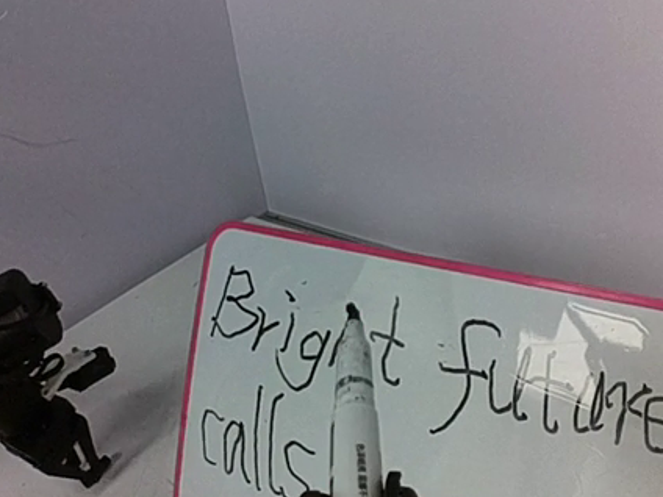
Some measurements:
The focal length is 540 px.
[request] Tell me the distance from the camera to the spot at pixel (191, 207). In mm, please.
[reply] 913 millimetres
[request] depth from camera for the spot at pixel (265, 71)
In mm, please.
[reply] 865 millimetres
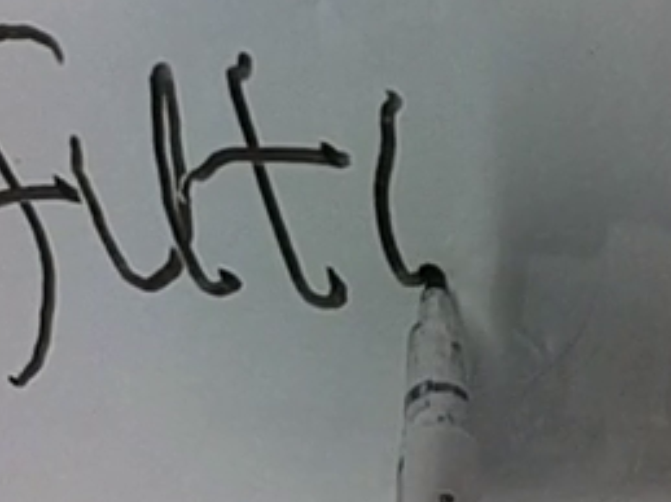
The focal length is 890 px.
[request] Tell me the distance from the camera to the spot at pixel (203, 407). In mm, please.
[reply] 159 millimetres
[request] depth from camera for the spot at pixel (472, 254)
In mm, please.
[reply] 133 millimetres
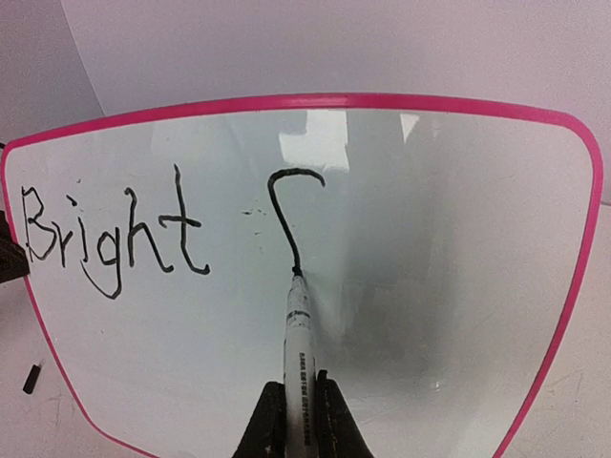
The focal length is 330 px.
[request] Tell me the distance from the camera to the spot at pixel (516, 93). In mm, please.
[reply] 377 millimetres
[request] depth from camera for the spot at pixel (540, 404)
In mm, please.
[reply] 232 millimetres
